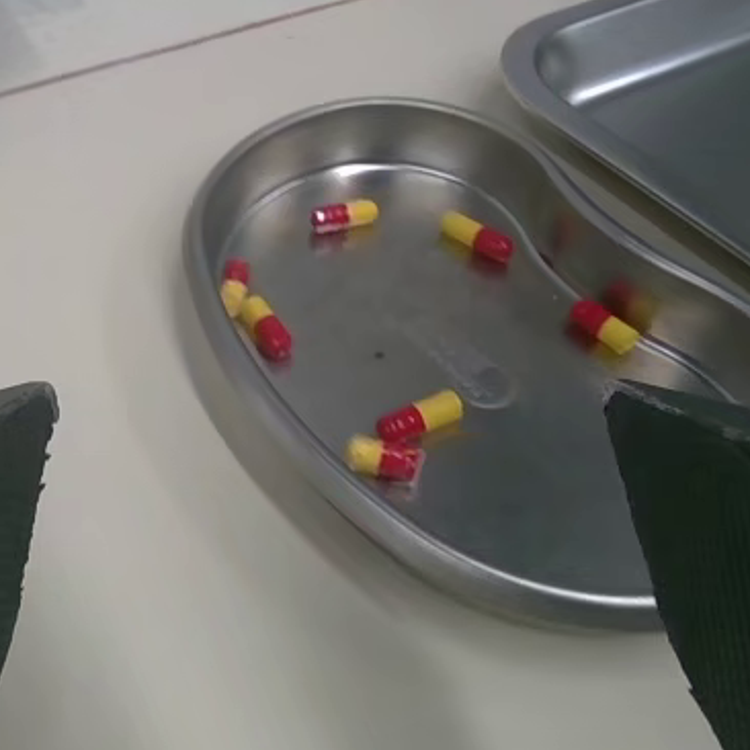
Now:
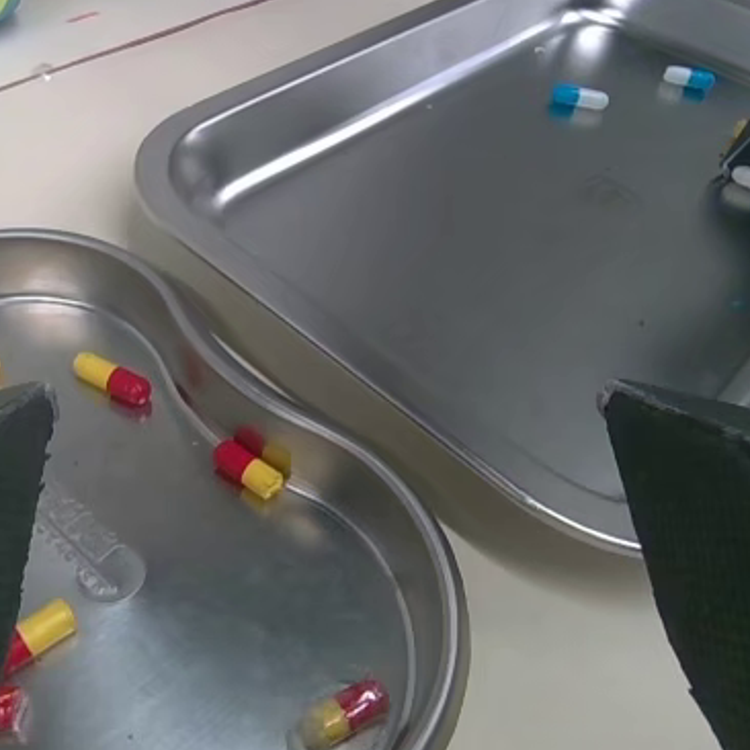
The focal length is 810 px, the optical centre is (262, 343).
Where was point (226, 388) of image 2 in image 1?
[596, 247]
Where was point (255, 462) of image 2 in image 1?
[612, 320]
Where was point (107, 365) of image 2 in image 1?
[474, 225]
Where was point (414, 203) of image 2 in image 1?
out of view
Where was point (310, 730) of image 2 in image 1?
hidden
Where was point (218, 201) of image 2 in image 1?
[567, 104]
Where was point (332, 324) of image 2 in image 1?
[700, 206]
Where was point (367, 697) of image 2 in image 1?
hidden
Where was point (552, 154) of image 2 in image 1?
out of view
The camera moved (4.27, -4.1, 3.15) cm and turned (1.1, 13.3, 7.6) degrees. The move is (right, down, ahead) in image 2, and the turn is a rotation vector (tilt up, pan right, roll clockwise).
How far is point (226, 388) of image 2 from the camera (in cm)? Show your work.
Match in image 1: (596, 247)
Lens distortion: small
Corrected for the turn = (596, 247) rotated by (-1.1, -13.3, -7.6) degrees = (379, 240)
Shift in x = 379 - 226 = 153 px
Pixels from centre = 379 - 262 = 117 px
Depth = (focal length · move right - pixels from centre · move ahead) / shift = (810 · 4.27 - 117 · 3.15) / 153 = (3458.7 - 368.55) / 153 = 3090.15 / 153 = 20.2 cm
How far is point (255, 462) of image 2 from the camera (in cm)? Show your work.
Match in image 1: (612, 320)
Lens distortion: small
Corrected for the turn = (612, 320) rotated by (-1.1, -13.3, -7.6) degrees = (402, 306)
Shift in y = 306 - 462 = -156 px
Pixels from centre = 306 - 343 = -37 px
Depth = (focal length · move down - pixels from centre · move ahead) / shift = (810 · (-4.1) - (-37) · 3.15) / (-156) = (-3321 - (-116.55)) / (-156) = -3204.45 / (-156) = 20.5 cm
